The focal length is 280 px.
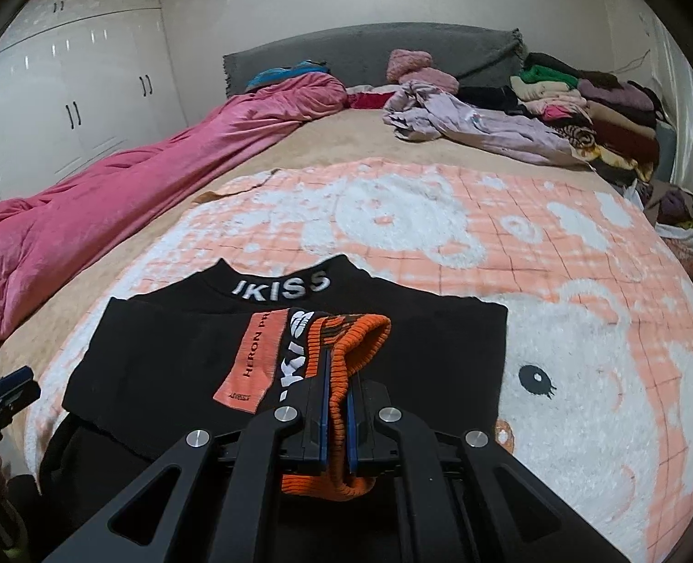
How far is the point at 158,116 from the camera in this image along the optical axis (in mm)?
1830

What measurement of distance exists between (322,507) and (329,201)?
1.262 feet

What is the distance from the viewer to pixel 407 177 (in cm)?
45.5

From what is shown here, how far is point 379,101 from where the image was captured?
1302 millimetres

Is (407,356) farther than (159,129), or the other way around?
(159,129)

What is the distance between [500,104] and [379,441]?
177.9 centimetres

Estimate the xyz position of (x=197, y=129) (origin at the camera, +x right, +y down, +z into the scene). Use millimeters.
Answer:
(-676, -711, 1025)

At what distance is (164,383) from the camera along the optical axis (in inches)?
6.84

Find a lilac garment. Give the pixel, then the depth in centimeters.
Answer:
[476, 121], 69.0 centimeters

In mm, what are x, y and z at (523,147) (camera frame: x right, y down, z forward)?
(443, -335, 538)

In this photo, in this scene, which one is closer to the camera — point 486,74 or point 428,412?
point 428,412

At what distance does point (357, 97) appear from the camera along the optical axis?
1.355 metres

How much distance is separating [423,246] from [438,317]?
0.384ft

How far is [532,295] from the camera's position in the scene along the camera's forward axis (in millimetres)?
226

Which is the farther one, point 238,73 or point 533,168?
point 238,73

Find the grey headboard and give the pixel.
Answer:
[363, 46]

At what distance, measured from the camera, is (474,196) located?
38.9 cm

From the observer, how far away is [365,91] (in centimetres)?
135.8

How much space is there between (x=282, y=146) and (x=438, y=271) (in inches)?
29.68
